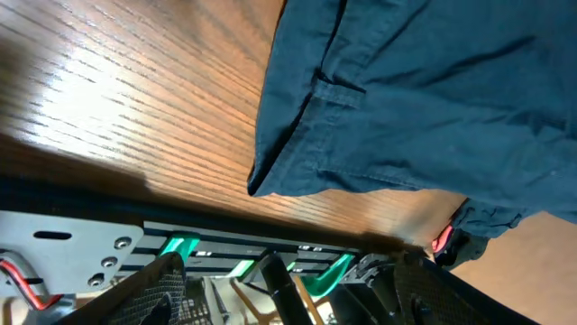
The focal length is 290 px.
**Question:** Is the cloth at (419, 98) right of the gripper or left of it?
A) right B) left
**Answer:** A) right

**Question:** wrist cam says up or down from the gripper's centerline for the cloth at (419, 98)?
A) up B) down
**Answer:** A) up

**Question:** Tell me how much farther the gripper must advance to line up with the cloth at (419, 98).
A) 0.74 meters B) 0.36 meters C) 0.09 meters D) 0.18 meters
**Answer:** D) 0.18 meters

